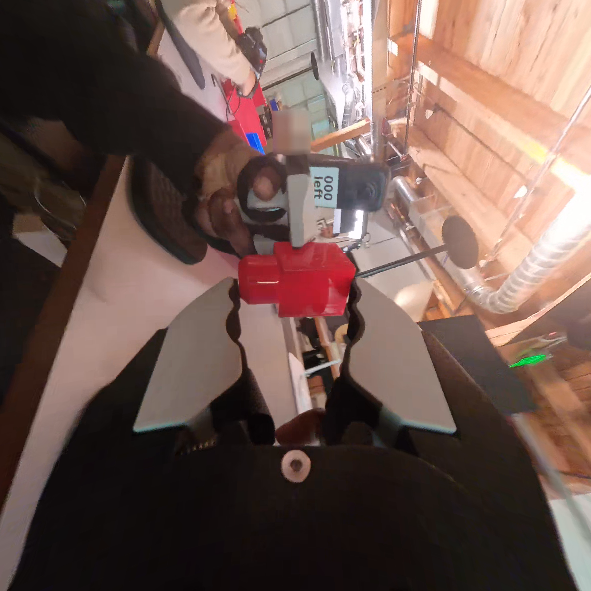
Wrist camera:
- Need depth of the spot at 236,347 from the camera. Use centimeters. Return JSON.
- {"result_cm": 8.3}
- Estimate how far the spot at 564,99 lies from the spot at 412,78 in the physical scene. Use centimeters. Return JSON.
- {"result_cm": 206.1}
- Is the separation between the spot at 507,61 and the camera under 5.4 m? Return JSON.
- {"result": true}
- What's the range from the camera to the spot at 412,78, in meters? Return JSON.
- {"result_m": 3.603}
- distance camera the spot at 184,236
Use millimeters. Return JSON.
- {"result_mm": 317}
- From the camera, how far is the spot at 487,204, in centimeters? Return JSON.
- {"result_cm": 351.1}
